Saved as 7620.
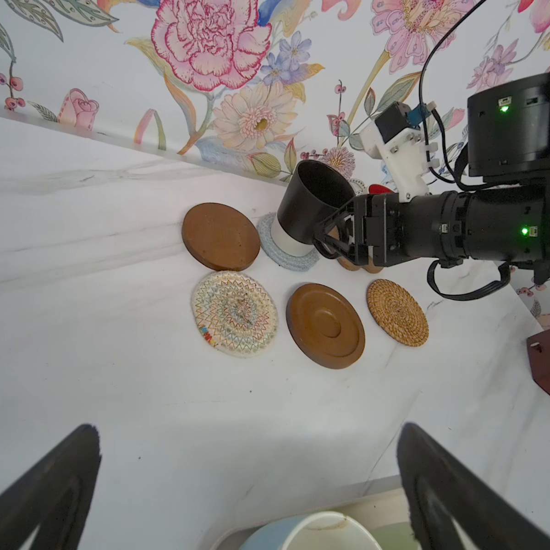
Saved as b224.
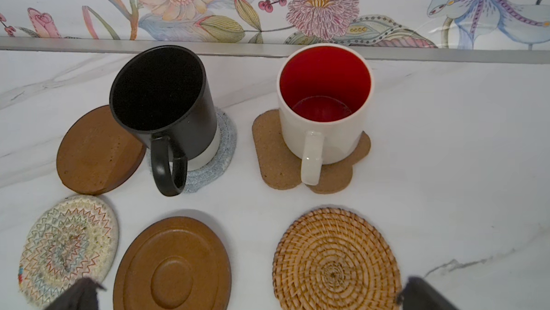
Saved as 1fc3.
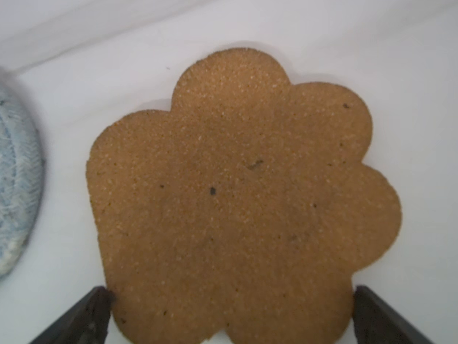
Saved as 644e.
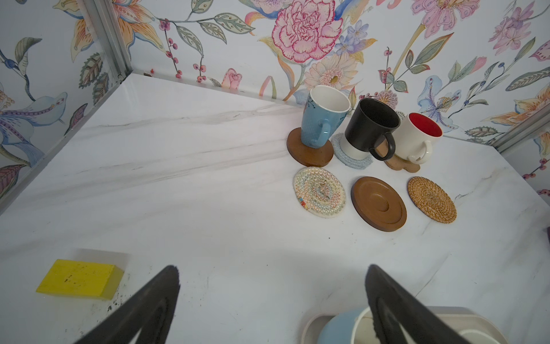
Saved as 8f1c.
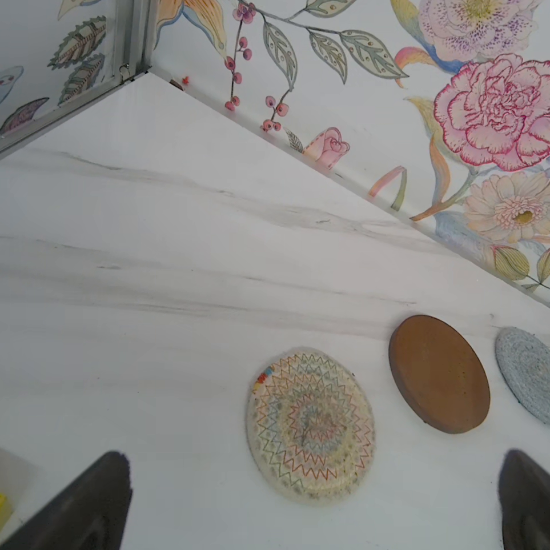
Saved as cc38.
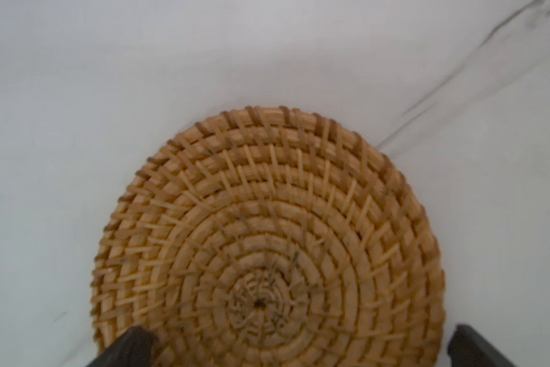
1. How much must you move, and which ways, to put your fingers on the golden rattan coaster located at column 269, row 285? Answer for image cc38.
left by 0.9 centimetres, then up by 1.6 centimetres, then forward by 0.7 centimetres
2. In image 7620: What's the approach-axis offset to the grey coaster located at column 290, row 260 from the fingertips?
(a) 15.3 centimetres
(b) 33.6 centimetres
(b)
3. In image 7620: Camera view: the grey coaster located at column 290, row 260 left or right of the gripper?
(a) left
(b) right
(b)
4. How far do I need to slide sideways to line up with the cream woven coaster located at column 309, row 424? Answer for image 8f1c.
left by 0.4 centimetres
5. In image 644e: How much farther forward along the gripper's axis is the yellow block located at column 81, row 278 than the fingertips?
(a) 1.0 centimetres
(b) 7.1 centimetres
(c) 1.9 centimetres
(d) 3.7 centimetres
(b)
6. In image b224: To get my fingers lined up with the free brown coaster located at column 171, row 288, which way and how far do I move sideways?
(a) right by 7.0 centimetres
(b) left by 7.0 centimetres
(b)
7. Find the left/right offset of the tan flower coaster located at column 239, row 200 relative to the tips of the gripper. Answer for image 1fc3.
right by 0.3 centimetres
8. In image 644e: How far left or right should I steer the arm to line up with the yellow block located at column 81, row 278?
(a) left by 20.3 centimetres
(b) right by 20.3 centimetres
(a)
